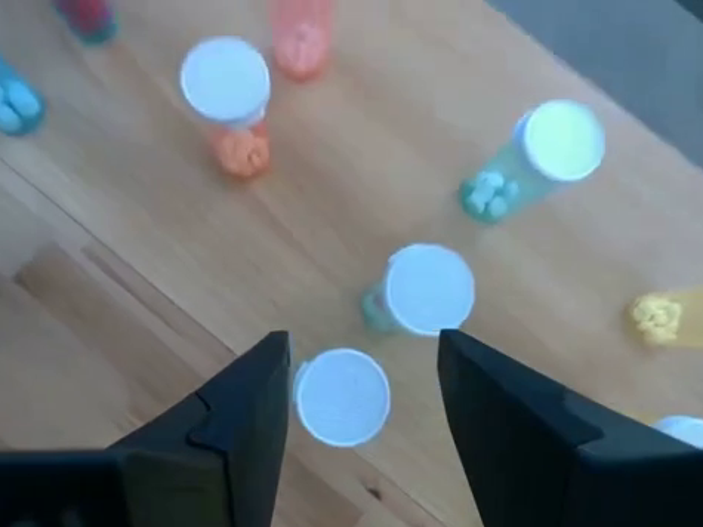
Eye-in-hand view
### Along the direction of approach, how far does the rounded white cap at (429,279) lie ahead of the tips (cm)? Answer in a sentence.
In the pointing direction, the distance still to close between the jaws and the rounded white cap at (429,279) is 3 centimeters.

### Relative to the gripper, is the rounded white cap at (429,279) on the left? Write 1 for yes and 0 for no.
0

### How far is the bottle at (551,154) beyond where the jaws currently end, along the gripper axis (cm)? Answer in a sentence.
Along where the gripper points, the separation between its tips and the bottle at (551,154) is 5 centimeters.

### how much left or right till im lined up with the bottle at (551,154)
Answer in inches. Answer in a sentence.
The left-right offset of the bottle at (551,154) with respect to the end effector is 2 inches right.

